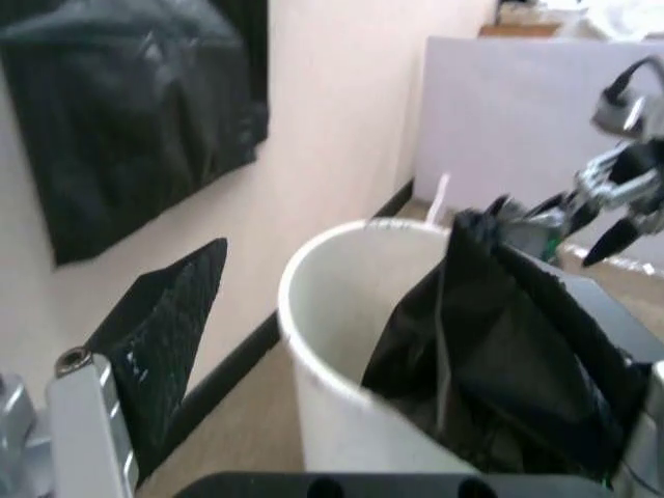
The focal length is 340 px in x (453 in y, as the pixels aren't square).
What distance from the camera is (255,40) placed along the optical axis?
488 mm

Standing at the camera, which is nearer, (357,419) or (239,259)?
(357,419)

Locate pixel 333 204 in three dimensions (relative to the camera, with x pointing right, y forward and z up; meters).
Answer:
(0.006, 0.824, 0.084)

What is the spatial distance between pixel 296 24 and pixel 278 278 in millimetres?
357

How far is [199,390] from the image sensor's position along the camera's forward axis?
548 mm

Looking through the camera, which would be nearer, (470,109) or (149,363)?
(149,363)

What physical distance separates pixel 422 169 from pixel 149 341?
1.22 m

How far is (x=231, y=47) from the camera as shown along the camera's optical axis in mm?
445

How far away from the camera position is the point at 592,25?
1586mm

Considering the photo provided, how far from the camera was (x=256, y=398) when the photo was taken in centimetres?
60.0

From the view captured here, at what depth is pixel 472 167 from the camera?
43.77 inches

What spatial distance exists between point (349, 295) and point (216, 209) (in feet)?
0.75

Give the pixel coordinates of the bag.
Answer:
(499, 354)

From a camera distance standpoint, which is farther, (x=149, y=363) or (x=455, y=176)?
(x=455, y=176)

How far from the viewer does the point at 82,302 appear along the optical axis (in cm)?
37.6

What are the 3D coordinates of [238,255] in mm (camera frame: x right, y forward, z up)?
(-159, 574, -7)

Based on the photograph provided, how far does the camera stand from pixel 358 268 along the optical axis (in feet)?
1.50

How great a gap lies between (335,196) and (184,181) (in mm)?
470
